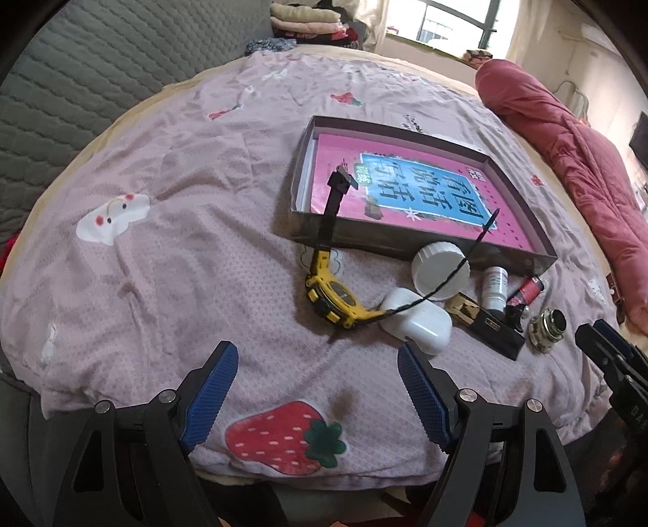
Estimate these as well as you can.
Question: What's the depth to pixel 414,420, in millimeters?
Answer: approximately 141 millimetres

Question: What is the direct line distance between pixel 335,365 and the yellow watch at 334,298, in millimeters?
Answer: approximately 44 millimetres

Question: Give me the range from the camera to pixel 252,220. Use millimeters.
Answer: approximately 211 millimetres

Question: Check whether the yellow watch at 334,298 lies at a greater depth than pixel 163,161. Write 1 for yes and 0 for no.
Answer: 0

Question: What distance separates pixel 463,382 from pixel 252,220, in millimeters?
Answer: approximately 217 millimetres

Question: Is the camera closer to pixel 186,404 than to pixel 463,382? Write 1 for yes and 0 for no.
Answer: 1

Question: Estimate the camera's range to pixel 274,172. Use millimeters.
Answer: approximately 257 millimetres

